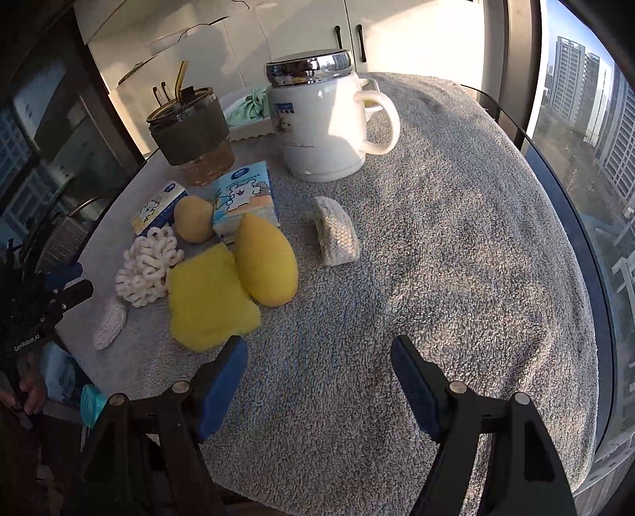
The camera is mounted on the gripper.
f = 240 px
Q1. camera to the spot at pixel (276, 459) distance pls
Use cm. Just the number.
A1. 10.9

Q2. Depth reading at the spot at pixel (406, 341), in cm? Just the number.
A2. 10.4

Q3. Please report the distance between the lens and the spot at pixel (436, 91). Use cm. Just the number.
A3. 34.9

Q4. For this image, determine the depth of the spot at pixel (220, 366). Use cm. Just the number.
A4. 8.5

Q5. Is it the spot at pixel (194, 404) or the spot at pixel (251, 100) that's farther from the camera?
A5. spot at pixel (251, 100)

